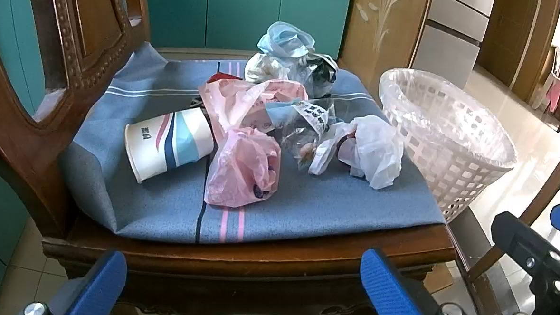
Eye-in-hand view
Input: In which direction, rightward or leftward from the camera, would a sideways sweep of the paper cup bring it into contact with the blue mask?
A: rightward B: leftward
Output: A
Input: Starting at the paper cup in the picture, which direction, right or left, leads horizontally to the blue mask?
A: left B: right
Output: B
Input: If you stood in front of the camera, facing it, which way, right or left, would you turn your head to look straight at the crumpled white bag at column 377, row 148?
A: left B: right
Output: A
